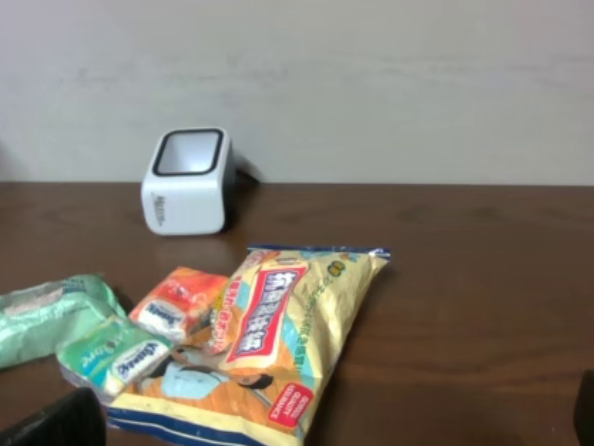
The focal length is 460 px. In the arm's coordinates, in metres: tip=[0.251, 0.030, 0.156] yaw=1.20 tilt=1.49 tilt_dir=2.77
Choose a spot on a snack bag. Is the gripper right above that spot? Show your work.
Snack bag: at (14, 327)
Where the gripper would land: below the picture
Gap right in the picture ≈ -0.232 m
Gap up in the picture ≈ 0.195 m
Picture right, in the arm's axes = (cos(yaw), sin(yaw)) = (cos(1.20), sin(1.20)) = (0.362, 0.932)
Picture up, in the arm's axes = (-sin(yaw), cos(yaw)) = (-0.932, 0.362)
Move = gap right · picture right + gap up · picture up = -0.232 · (0.362, 0.932) + 0.195 · (-0.932, 0.362) = (-0.266, -0.146) m
Goal = tip + move = (0.251, 0.030) + (-0.266, -0.146) = (-0.015, -0.116) m
Length of the move = √((-0.266)² + (-0.146)²) = 0.303 m
Lined up (within 0.02 m)? 0.303 ≥ 0.02, so no
